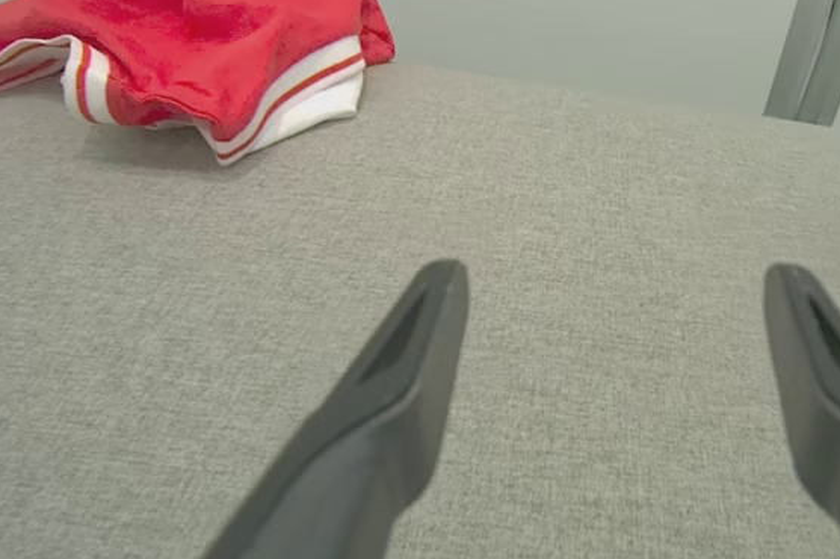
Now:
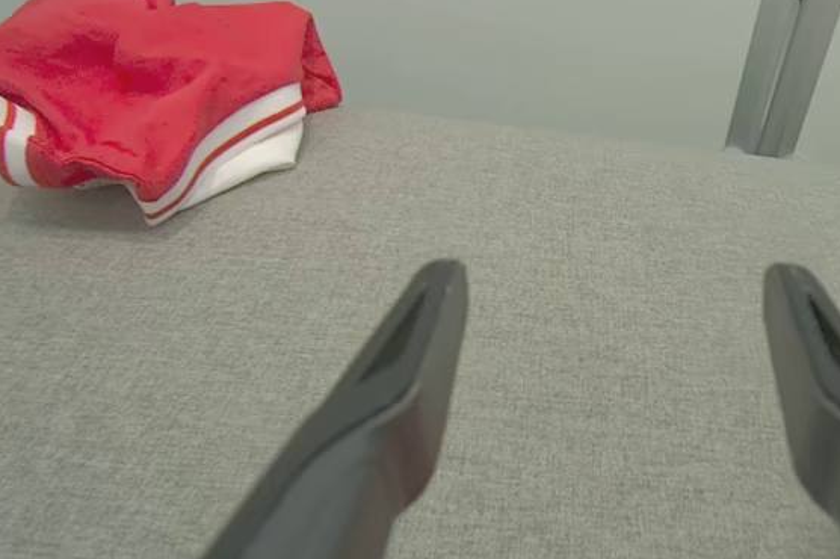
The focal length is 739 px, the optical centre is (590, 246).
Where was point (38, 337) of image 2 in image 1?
[121, 265]
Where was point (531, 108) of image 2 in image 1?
[571, 73]
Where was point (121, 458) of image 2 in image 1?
[207, 378]
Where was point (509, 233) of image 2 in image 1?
[567, 184]
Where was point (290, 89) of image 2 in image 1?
[351, 41]
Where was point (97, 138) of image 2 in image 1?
[170, 79]
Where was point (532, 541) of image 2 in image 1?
[601, 469]
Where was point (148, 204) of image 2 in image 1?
[222, 144]
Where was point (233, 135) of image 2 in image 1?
[298, 82]
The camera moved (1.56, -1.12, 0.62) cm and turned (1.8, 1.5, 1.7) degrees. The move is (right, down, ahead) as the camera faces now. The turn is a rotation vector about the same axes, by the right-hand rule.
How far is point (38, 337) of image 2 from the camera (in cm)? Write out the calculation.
In image 1: (121, 265)
Lens distortion: too large to triangulate
Depth ≈ 24.4 cm
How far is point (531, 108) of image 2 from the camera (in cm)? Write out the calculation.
In image 1: (571, 73)
Lens distortion: small
Corrected for the turn = (571, 73) rotated by (-1.8, -1.5, -1.7) degrees = (547, 98)
Disparity in x = 547 - 531 = 16 px
Pixels from centre = 547 - 590 = -43 px
Depth = (focal length * move right - pixels from centre * move ahead) / disparity = (739 * 1.56 - (-43) * 0.62) / 16 = (1152.84 - (-26.66)) / 16 = 1179.5 / 16 = 73.7 cm
